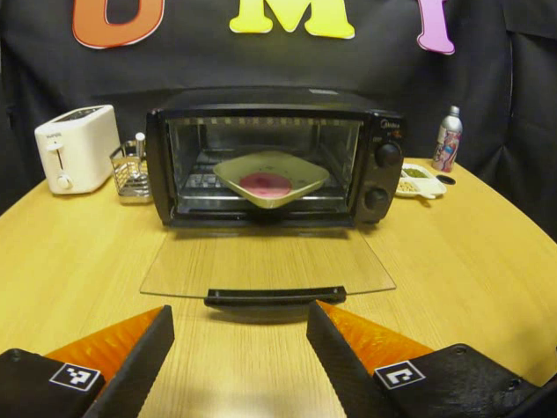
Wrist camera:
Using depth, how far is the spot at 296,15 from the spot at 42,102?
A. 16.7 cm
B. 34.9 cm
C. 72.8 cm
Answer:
C
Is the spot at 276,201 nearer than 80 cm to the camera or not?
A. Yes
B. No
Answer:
A
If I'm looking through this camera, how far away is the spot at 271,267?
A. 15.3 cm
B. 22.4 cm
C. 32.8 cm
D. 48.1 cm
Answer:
C
